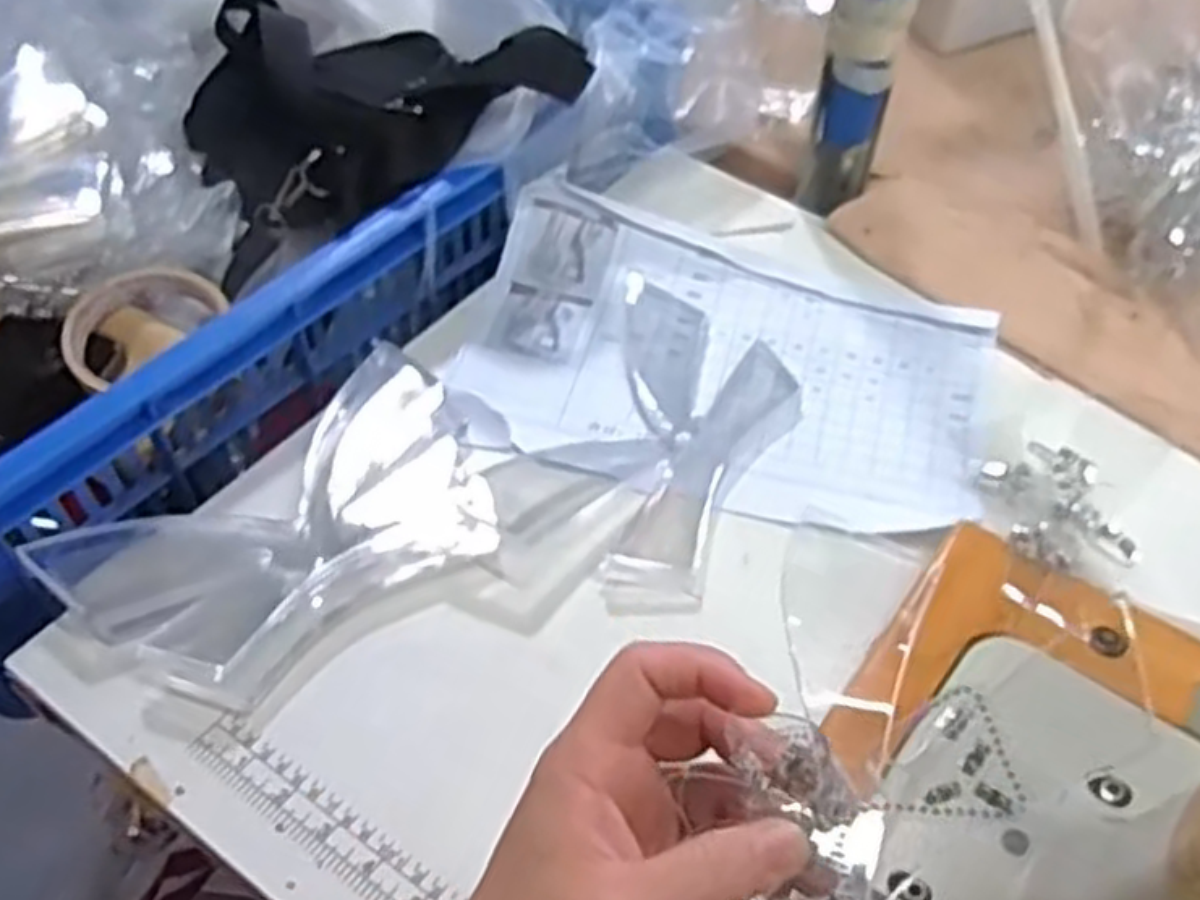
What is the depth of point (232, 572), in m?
0.534
